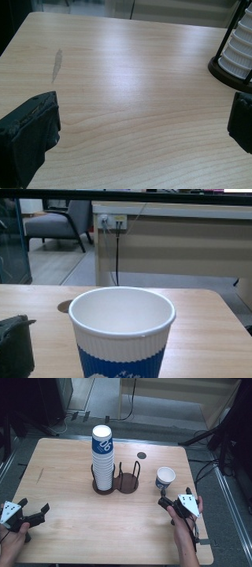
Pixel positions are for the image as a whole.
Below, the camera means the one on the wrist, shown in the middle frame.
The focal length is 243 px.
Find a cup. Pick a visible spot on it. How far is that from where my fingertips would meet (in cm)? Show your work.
Where the fingertips would meet: at (150, 323), depth ≈ 11.2 cm
Cup: at (120, 352), depth ≈ 15.7 cm
Forward = object depth − fingertip depth = 15.7 − 11.2 = 4.5 cm
Right of the fingertips ≈ -1.5 cm
Down from the fingertips ≈ 2.1 cm
Distance = √(forward² + right² + down²) = √(4.5² + (-1.5)² + 2.1²) = 5.2 cm
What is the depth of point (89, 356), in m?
0.168
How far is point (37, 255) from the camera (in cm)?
307.3
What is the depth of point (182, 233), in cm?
144.6
